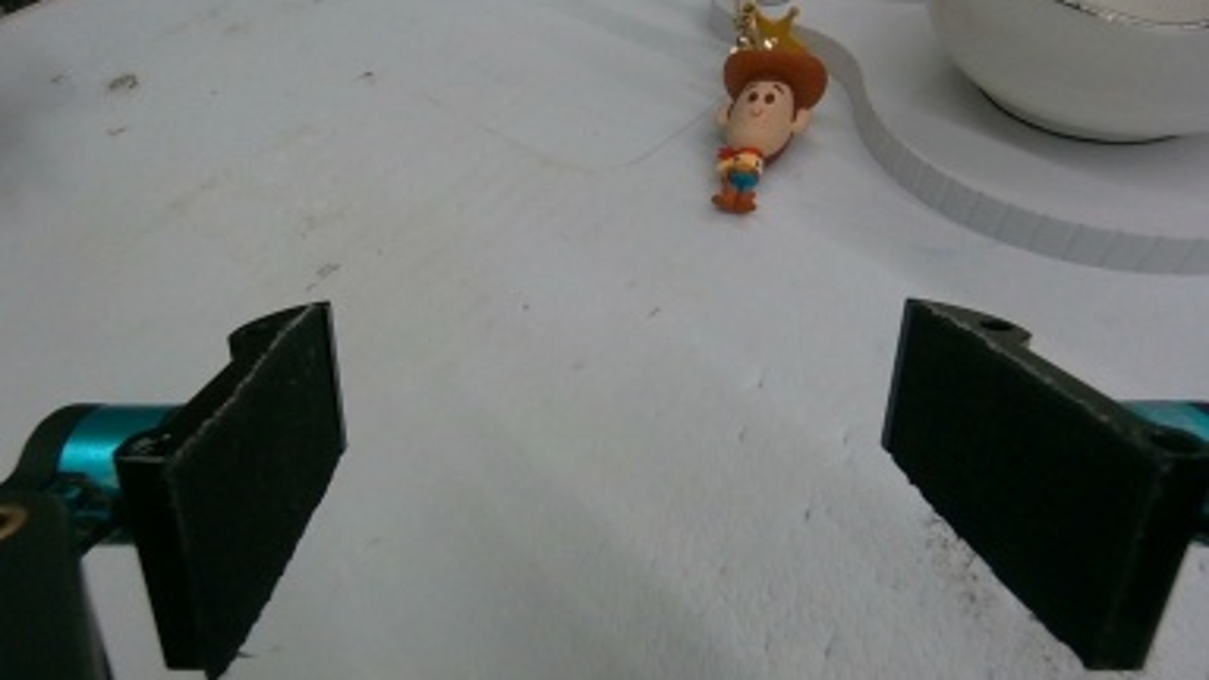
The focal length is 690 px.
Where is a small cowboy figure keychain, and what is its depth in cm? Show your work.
Pixel: (776, 77)
Opposite edges: (726, 72), (826, 81)
Size in pixels = √((826 − 726)² + (81 − 72)²) = 100 px
Physical size ≈ 3.8 cm
Distance from the camera = focal length × physical size ÷ size in pixels = 690 × 3.8 ÷ 100 = 26.2 cm
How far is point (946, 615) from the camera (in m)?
0.16
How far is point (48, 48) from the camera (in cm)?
44.9
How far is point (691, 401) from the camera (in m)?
0.20
